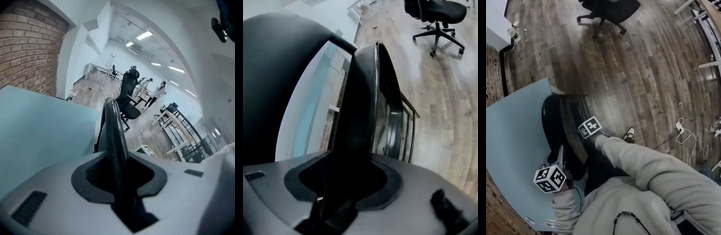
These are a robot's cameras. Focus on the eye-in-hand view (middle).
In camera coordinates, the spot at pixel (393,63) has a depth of 92.2 centimeters.
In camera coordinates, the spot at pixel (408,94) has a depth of 75.8 centimeters.
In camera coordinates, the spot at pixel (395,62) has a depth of 91.0 centimeters.
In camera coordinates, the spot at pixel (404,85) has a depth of 80.2 centimeters.
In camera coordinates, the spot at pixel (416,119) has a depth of 69.7 centimeters.
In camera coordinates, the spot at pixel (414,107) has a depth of 71.1 centimeters.
